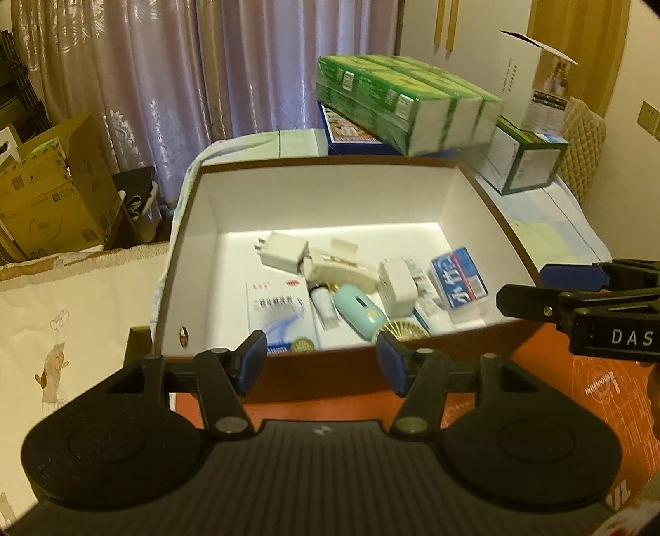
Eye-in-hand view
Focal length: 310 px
Depth to the spot at (314, 336), please. [centimetres] Digits only.
Answer:
28.8
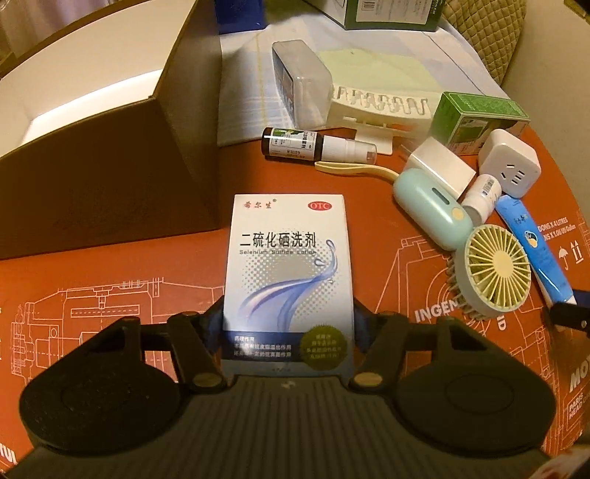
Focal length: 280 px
Depth to the spot at (108, 257), please. [centimetres] Digits only.
Answer:
18.3
